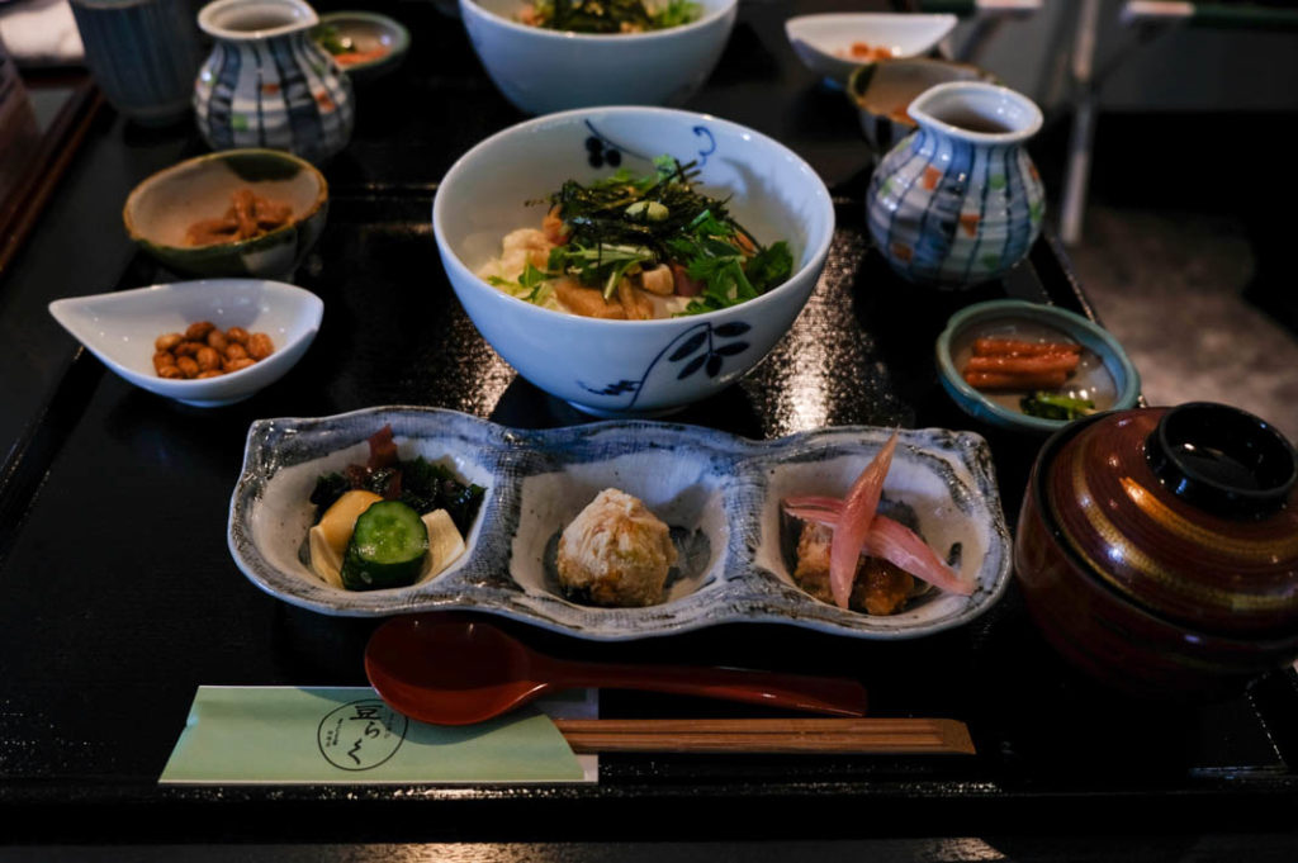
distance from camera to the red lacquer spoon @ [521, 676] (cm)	43.7
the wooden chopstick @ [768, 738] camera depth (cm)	42.6
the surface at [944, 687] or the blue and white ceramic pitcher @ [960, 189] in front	surface at [944, 687]
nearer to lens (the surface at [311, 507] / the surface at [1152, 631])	surface at [1152, 631]
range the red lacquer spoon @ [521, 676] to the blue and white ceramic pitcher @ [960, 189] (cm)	30.0
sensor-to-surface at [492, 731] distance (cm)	43.0
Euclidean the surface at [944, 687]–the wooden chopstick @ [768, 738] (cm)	6.9
